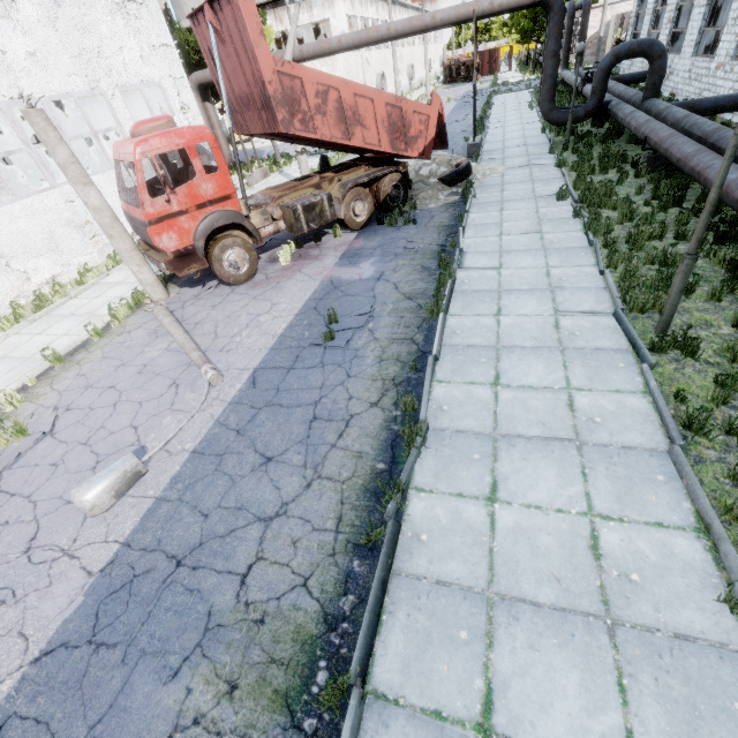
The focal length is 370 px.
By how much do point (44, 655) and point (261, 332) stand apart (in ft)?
19.2

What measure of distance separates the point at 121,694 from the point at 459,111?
38.2m

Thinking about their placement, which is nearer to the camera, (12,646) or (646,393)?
(12,646)

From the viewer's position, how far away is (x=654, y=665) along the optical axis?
2994 millimetres

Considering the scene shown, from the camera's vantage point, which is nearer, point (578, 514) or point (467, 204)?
point (578, 514)

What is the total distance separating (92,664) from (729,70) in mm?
25855

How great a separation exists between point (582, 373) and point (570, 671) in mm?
3879

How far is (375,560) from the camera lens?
4.00m

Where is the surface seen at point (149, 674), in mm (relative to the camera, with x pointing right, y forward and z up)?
(-2113, 3549, -2933)

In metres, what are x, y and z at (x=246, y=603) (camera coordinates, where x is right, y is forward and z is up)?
(-1.29, 3.89, -2.47)

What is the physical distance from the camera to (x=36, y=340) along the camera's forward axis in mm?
9891

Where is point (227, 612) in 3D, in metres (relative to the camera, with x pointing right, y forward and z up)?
(-1.47, 3.85, -2.55)

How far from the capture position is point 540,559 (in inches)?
147

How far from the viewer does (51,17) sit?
12539 mm

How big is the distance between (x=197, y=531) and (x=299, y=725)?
241cm

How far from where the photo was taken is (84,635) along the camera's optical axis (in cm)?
392

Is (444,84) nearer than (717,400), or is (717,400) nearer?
(717,400)

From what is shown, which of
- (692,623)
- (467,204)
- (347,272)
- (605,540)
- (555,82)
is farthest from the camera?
(555,82)

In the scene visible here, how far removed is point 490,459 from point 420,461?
895mm

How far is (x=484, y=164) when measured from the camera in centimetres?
1591

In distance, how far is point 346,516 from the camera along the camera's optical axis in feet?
14.6

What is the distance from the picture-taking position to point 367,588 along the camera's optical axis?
12.5ft

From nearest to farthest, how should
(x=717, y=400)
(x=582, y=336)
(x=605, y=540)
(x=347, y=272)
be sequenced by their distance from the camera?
(x=605, y=540) → (x=717, y=400) → (x=582, y=336) → (x=347, y=272)
